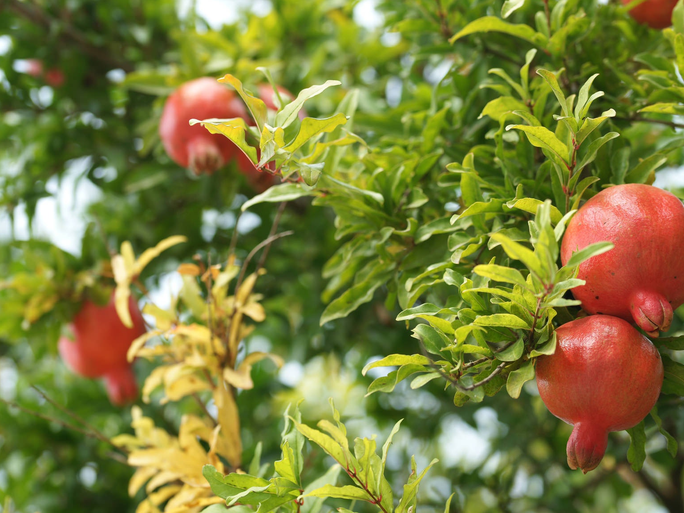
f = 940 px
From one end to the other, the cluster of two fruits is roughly 18.2 centimetres.
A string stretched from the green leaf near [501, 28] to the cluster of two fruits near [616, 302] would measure 24.3 centimetres.
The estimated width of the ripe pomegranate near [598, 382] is 7.8 centimetres.
